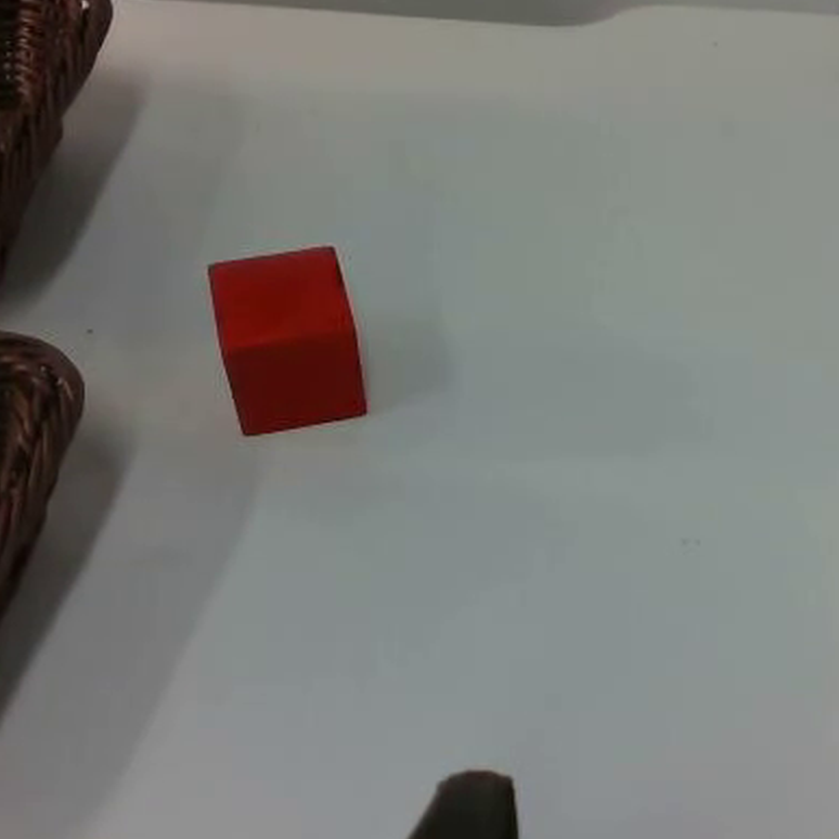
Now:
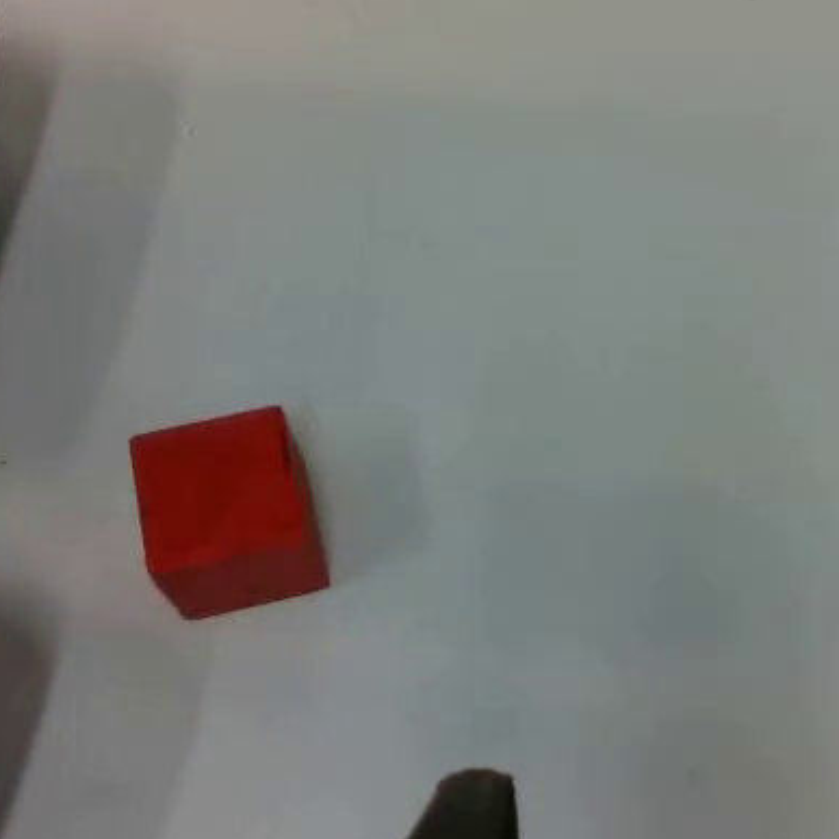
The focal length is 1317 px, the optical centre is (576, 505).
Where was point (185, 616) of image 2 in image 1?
[245, 432]
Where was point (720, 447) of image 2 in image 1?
[704, 323]
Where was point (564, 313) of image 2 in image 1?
[569, 238]
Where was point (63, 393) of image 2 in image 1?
[143, 287]
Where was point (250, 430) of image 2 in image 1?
[310, 260]
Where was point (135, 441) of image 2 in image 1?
[212, 269]
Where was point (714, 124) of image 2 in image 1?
[689, 124]
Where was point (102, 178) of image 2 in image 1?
[183, 154]
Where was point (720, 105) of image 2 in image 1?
[693, 112]
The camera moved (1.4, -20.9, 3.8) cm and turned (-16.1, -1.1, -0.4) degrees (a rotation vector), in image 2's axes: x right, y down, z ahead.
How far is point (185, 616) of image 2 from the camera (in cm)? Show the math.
Match in image 1: (245, 432)
Lens distortion: small
Without the rotation = (245, 432) rotated by (16.1, 1.1, 0.4) degrees = (256, 43)
Parallax in y = 43 − 616 = -573 px
Pixels from centre = 43 − 505 = -462 px
Depth = (focal length × move down − pixels from centre × move ahead) / parallax = (1317 × (-20.9) − (-462) × 3.8) / (-573) = (-27525.3 − (-1755.6)) / (-573) = -25769.7 / (-573) = 45.0 cm
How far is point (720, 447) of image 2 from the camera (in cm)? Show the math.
Match in image 1: (704, 323)
Lens distortion: small
Without the rotation = (704, 323) rotated by (16.1, 1.1, 0.4) degrees = (744, -80)
Parallax in y = -80 − 447 = -527 px
Pixels from centre = -80 − 505 = -585 px
Depth = (focal length × move down − pixels from centre × move ahead) / parallax = (1317 × (-20.9) − (-585) × 3.8) / (-527) = (-27525.3 − (-2223)) / (-527) = -25302.3 / (-527) = 48.0 cm
